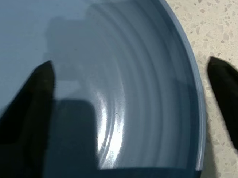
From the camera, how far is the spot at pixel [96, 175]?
122mm

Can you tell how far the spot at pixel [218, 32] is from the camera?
152mm

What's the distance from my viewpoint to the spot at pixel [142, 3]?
134mm

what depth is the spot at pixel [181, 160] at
118mm

